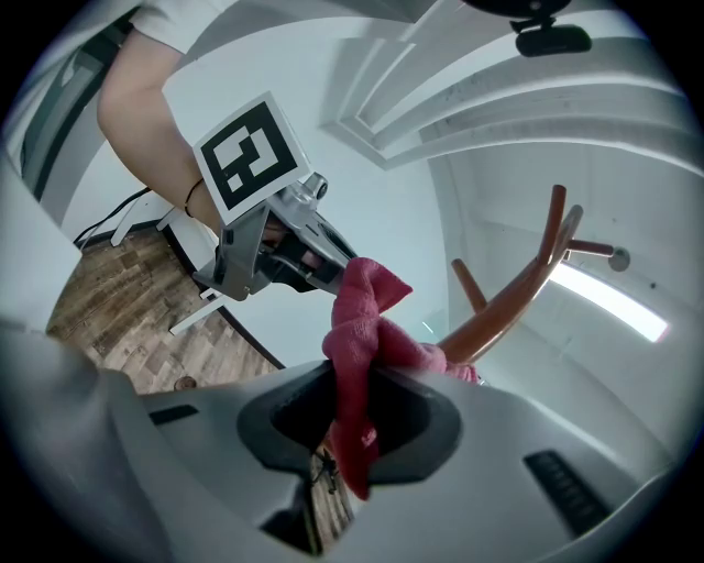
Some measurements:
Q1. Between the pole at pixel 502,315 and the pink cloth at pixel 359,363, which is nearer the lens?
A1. the pink cloth

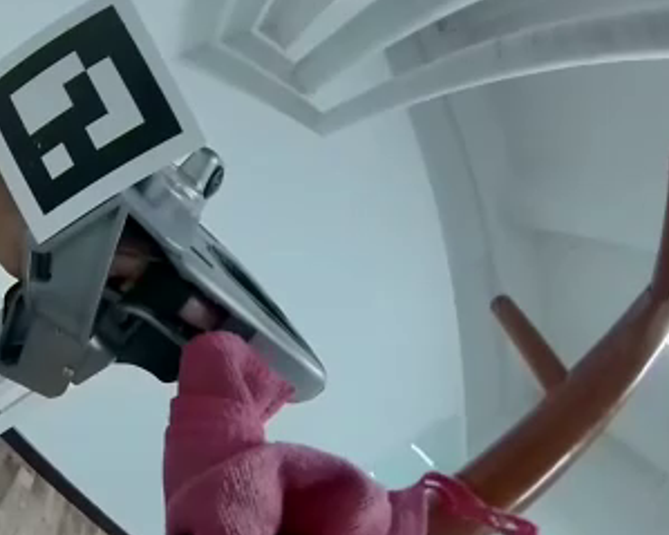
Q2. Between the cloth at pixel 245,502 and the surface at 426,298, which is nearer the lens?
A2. the cloth at pixel 245,502

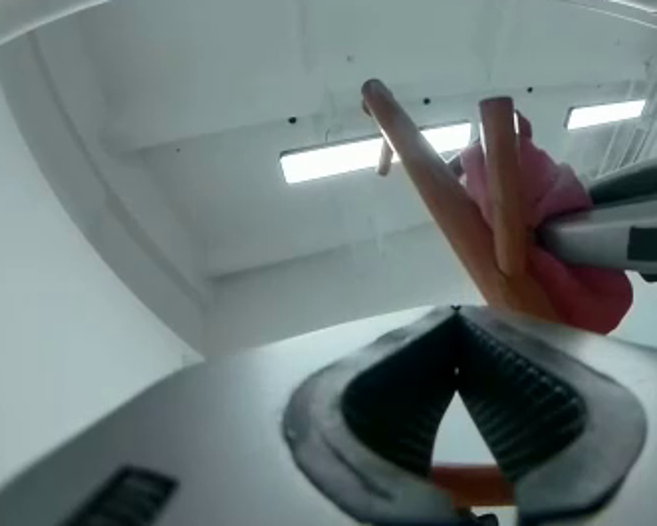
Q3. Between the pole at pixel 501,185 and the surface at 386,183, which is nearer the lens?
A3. the pole at pixel 501,185

